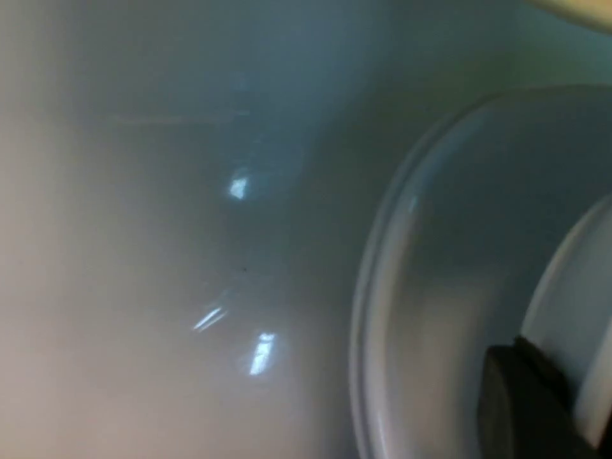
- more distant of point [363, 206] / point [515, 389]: point [363, 206]
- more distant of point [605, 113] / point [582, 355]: point [605, 113]
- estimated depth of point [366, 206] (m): 0.17
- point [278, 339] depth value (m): 0.18
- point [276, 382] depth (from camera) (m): 0.18
